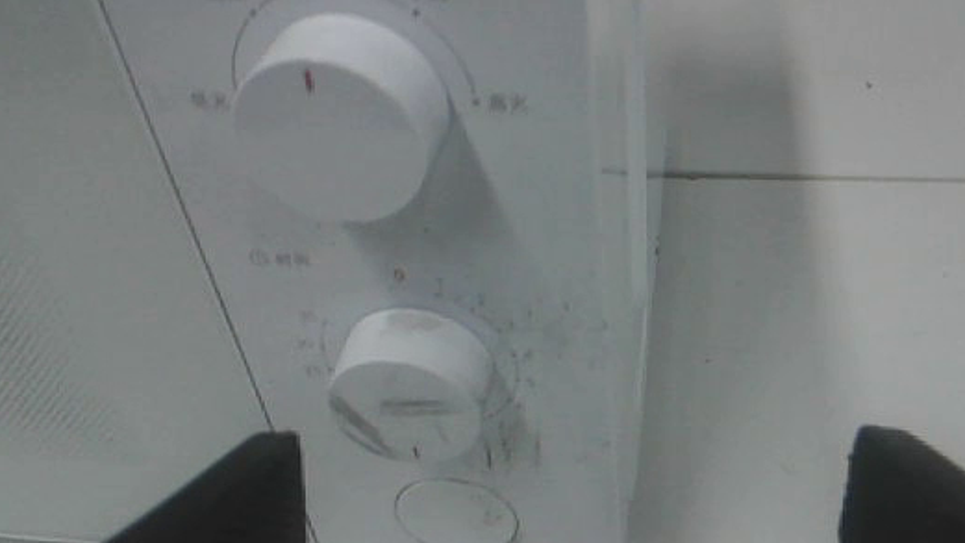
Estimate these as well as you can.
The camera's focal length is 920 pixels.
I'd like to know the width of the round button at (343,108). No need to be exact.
4 cm

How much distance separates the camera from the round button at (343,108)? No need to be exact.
17 cm

